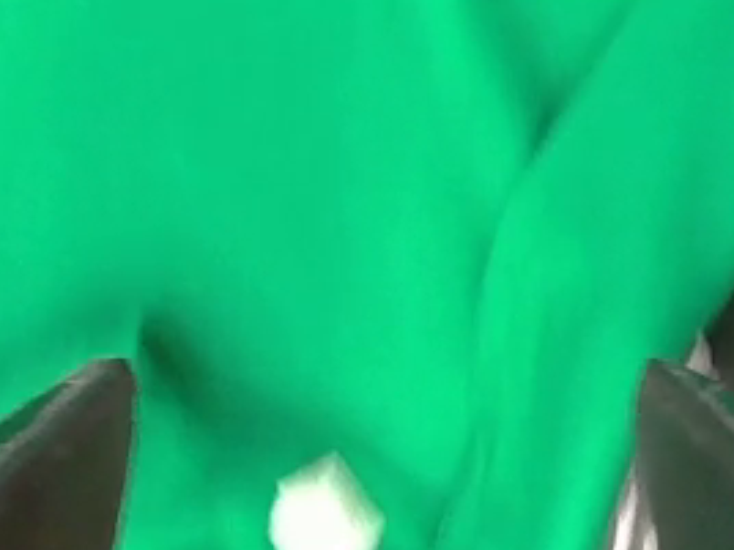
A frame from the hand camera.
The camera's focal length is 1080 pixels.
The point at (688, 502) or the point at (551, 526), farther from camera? The point at (551, 526).
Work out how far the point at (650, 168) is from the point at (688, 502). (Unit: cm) 21.7 cm.
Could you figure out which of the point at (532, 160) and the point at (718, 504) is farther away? The point at (532, 160).
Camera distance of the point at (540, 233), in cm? 34.1 cm.
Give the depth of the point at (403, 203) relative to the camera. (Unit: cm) 37.2 cm.
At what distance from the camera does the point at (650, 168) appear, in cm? 32.9 cm.
